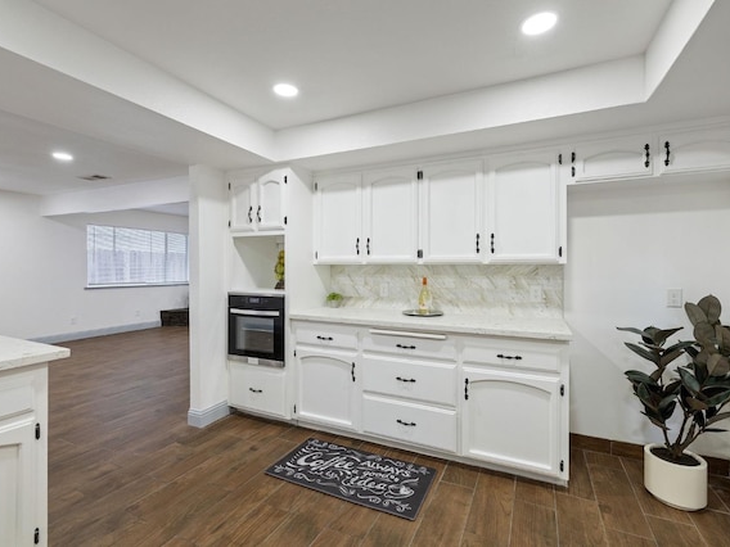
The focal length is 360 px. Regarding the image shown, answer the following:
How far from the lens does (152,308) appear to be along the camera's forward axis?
7.85 m

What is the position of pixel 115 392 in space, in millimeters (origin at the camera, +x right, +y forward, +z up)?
(-2669, 3950, -1271)

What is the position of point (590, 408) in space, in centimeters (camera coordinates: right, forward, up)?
(165, 263, -99)

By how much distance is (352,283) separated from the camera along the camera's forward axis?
3.48 m

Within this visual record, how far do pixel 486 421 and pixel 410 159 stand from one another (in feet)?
6.54

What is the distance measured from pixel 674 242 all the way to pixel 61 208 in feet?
26.0

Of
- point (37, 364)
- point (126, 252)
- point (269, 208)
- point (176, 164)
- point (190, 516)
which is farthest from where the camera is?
point (126, 252)

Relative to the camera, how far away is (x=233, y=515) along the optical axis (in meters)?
1.99

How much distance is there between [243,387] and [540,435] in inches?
94.0

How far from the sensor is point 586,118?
2.15 m

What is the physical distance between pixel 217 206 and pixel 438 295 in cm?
210

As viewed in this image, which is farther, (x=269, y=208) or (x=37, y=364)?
(x=269, y=208)

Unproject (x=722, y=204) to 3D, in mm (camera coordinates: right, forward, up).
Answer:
(2315, 2310, 445)

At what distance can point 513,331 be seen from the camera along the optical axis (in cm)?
223

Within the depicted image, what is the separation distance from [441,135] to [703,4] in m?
1.33

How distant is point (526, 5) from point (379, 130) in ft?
3.88

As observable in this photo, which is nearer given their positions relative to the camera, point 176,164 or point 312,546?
point 312,546

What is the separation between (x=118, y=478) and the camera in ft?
7.70

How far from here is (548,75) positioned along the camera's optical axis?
2.15 m

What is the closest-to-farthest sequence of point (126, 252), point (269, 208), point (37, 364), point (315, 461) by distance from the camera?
point (37, 364)
point (315, 461)
point (269, 208)
point (126, 252)

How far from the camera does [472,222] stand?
271 centimetres

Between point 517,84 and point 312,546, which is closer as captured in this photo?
point 312,546

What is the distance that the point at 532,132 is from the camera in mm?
2360
